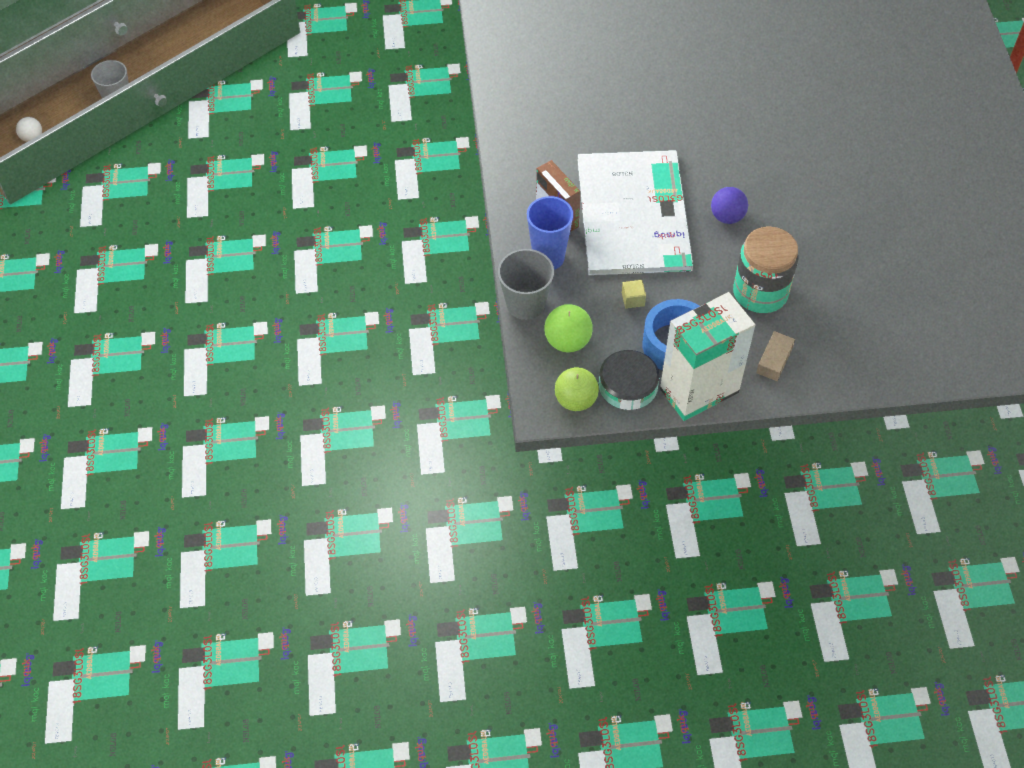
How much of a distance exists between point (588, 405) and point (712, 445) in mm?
922

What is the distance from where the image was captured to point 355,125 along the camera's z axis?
334.7 cm

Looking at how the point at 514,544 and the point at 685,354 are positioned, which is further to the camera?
the point at 514,544

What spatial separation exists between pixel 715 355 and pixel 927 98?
0.74 meters

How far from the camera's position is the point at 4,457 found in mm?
2875

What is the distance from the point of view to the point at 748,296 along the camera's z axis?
2104mm

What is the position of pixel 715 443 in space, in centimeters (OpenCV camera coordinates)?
(41.0, 12.0, 288.5)

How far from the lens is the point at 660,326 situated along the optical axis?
6.939ft

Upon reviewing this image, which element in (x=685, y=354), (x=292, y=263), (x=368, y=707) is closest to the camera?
(x=685, y=354)

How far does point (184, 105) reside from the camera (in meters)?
3.38

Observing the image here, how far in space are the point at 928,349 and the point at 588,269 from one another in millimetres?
514

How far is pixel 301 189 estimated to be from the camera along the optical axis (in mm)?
3244

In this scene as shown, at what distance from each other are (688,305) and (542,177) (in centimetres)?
30.3

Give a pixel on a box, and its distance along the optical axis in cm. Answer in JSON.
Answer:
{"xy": [775, 356], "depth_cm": 206.1}

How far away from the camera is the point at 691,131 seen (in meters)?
2.32

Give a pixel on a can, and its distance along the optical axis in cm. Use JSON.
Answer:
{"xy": [628, 379], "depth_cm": 202.8}

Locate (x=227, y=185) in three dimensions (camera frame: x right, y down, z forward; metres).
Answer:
(-0.645, -0.450, 3.251)

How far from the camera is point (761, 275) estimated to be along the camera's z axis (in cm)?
205.2

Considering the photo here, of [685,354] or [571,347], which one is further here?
[571,347]
